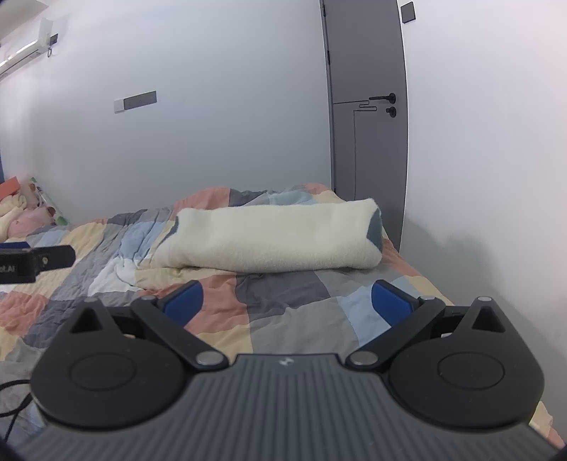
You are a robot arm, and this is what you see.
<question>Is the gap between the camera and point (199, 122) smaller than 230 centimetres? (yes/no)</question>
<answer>yes</answer>
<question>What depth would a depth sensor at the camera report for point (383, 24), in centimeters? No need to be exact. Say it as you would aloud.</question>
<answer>ninety-three centimetres</answer>
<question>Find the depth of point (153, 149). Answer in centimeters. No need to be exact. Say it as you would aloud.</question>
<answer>one hundred sixty-nine centimetres</answer>
